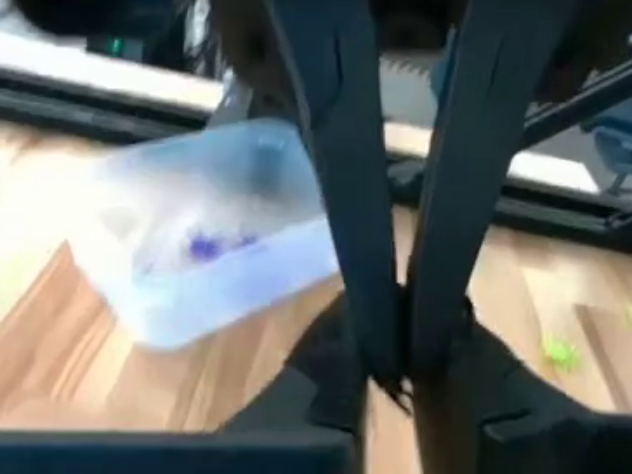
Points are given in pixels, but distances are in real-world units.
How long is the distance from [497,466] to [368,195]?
0.039 m

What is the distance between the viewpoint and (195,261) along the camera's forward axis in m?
0.402

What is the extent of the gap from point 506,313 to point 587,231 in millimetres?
156

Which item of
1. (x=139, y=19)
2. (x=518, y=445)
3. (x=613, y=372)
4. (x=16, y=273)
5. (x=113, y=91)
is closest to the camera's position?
(x=518, y=445)

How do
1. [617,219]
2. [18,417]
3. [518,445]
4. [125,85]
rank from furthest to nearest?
[125,85] > [617,219] > [18,417] > [518,445]

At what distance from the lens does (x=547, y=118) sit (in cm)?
44.7

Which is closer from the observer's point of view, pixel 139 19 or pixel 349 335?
pixel 349 335

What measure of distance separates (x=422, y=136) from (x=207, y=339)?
388 millimetres

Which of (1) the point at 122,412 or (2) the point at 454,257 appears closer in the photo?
(2) the point at 454,257

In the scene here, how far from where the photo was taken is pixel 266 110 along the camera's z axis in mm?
487

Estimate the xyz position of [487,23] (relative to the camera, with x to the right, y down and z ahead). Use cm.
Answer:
(2.5, -3.1, 7.9)

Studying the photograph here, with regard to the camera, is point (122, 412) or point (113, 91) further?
point (113, 91)

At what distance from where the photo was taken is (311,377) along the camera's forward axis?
0.071 meters

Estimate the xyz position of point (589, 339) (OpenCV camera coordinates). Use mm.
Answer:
(205, 77, 416)

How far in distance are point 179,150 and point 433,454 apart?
35.9 cm

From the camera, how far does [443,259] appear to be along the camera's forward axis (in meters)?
0.081

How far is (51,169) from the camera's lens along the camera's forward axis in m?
0.463

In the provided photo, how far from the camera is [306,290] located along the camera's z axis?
40.2 cm

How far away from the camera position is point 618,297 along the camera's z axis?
464 mm

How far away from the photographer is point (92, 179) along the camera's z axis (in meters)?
0.365

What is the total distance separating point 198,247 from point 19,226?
0.411 feet

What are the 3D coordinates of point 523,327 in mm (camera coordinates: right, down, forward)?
(154, 67, 413)
